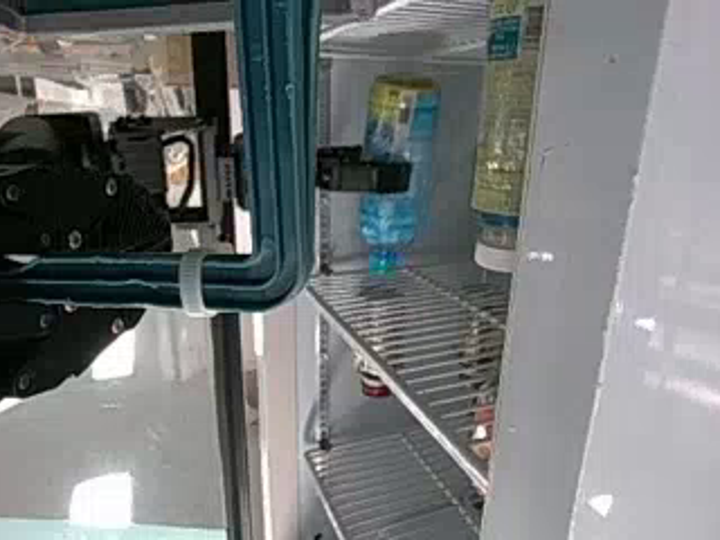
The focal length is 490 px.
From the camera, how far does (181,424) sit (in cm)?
69.5

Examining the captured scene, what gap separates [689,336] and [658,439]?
1.36 inches

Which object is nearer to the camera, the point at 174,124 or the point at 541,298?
the point at 541,298

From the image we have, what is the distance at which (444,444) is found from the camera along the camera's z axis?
31.3cm

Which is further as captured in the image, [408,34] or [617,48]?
[408,34]

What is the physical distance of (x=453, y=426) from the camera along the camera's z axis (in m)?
0.328

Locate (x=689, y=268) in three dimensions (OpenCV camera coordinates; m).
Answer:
(0.089, 0.000, 0.138)

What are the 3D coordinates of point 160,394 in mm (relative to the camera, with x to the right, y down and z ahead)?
(-287, 180, 679)

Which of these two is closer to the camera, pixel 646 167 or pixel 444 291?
pixel 646 167

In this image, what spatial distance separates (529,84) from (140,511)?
0.774m

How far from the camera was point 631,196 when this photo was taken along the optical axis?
13.9 centimetres

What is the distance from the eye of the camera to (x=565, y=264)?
0.158 metres

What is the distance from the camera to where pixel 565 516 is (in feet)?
0.561

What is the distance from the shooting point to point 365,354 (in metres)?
0.425

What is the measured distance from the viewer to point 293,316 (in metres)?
0.664

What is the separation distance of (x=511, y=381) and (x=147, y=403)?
63.1 centimetres

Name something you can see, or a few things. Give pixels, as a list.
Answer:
- basket handle (282, 136)

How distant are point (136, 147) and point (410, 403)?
1.058 feet
